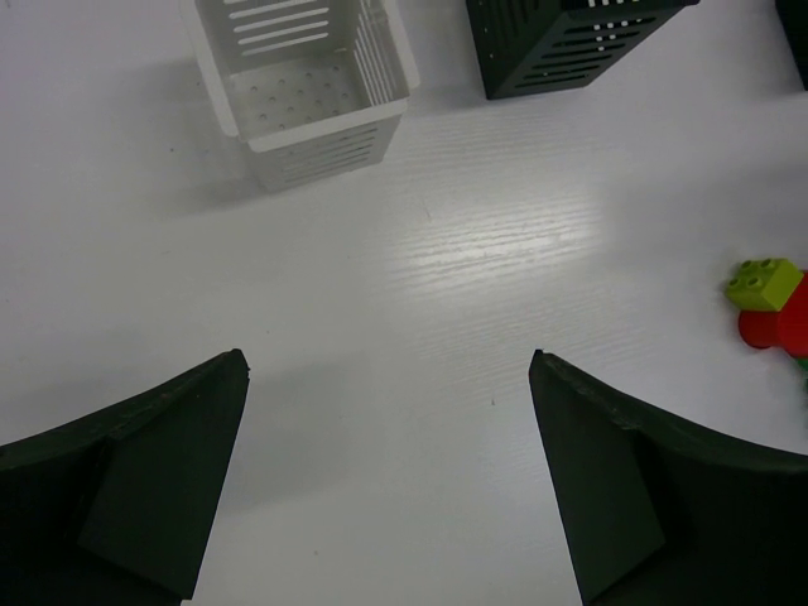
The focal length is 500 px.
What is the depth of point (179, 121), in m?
0.292
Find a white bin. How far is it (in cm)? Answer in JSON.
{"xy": [309, 78], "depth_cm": 30.2}
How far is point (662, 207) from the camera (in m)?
0.347
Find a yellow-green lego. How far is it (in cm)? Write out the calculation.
Position in the image: (761, 287)
Edges: (746, 310), (780, 258)
Apparent size = √((780 - 746)² + (310 - 258)²) = 62 px
Real size ≈ 4.0 cm
Depth = focal length · real size / apparent size = 500 · 4.0 / 62 = 32.3 cm
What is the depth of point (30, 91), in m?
0.279
